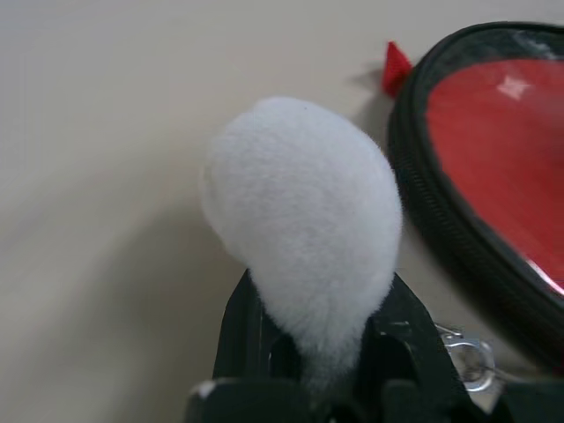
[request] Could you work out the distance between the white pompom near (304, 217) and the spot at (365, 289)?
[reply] 1.7 cm
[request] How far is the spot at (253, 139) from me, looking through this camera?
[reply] 6.7 cm
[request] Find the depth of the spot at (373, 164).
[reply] 6.6 cm
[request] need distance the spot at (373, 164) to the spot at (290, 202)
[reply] 1.8 cm
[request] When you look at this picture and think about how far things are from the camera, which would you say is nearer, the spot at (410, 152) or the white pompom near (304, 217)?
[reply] the white pompom near (304, 217)
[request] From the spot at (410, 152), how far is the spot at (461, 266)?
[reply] 4.3 cm
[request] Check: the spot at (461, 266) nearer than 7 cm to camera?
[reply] no
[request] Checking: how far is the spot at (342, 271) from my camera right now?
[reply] 6.0 cm
